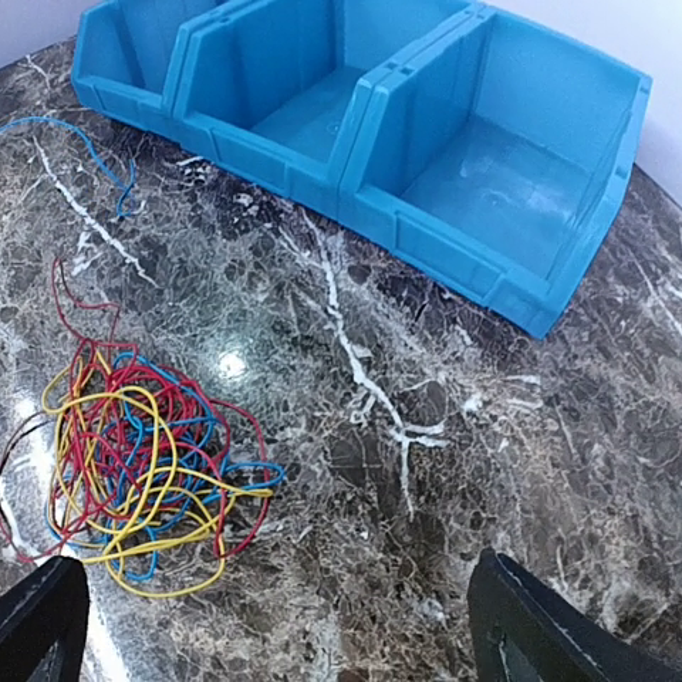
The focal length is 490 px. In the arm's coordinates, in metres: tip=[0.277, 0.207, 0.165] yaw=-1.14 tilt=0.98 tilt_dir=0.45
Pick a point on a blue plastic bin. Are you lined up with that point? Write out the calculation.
Blue plastic bin: at (452, 128)
Going straight down, the gripper lands at: (289, 598)
Error right in the image: about 0.149 m
Error up in the image: about 0.346 m
Image right, in the arm's axes = (cos(yaw), sin(yaw)) = (cos(-1.14), sin(-1.14)) = (0.418, -0.909)
Image up, in the arm's axes = (-sin(yaw), cos(yaw)) = (0.909, 0.418)
Move = error right * image right + error up * image up = 0.149 * (0.418, -0.909) + 0.346 * (0.909, 0.418) = (0.377, 0.009) m
Goal = tip + move = (0.277, 0.207) + (0.377, 0.009) = (0.654, 0.216) m
Distance to move = sqrt(0.377^2 + 0.009^2) = 0.377 m
Lined up (within 0.02 m)? 0.377 >= 0.02, so no
